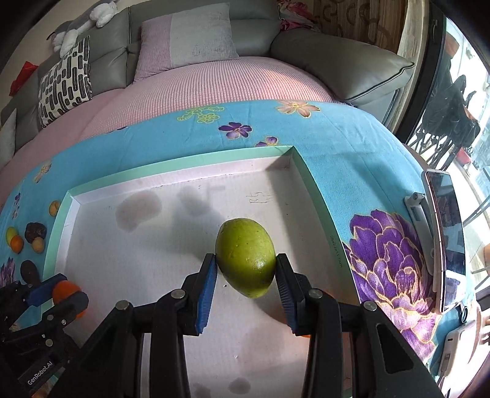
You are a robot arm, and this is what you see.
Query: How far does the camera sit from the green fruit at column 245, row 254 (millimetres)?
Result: around 102 mm
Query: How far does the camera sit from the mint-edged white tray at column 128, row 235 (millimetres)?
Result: around 161 mm
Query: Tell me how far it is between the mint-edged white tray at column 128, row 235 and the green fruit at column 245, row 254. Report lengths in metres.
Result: around 0.130 m
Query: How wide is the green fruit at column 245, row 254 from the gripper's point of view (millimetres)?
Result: around 35 mm
